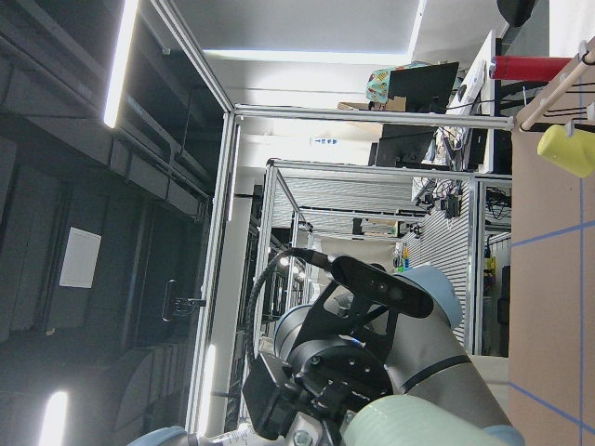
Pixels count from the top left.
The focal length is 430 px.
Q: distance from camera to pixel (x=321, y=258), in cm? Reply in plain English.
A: The estimated depth of pixel (x=321, y=258) from the camera is 34.3 cm.
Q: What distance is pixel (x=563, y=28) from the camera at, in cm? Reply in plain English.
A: The z-distance from the camera to pixel (x=563, y=28) is 124.8 cm.
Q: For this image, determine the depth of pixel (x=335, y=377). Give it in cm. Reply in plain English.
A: Along the camera's viewing axis, pixel (x=335, y=377) is 29.8 cm out.
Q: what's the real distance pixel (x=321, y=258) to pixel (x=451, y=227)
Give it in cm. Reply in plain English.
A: The straight-line distance between pixel (x=321, y=258) and pixel (x=451, y=227) is 199.7 cm.
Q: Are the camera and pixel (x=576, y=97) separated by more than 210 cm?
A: No.
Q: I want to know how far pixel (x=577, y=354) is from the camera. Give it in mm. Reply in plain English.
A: Pixel (x=577, y=354) lies at roughly 885 mm from the camera.
